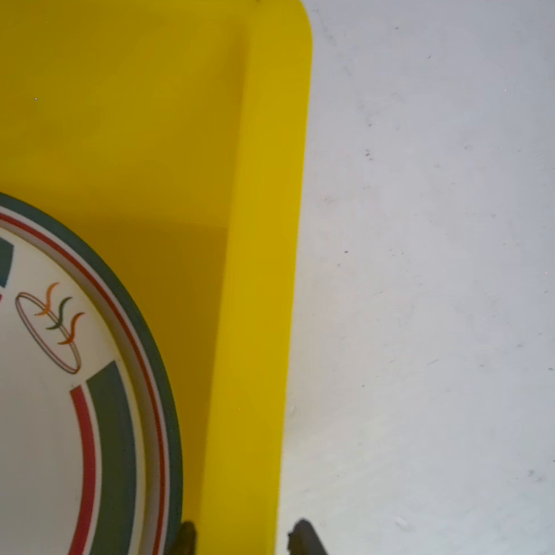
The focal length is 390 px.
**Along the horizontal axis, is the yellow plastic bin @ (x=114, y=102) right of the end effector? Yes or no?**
No

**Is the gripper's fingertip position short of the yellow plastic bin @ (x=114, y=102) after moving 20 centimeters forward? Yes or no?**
No

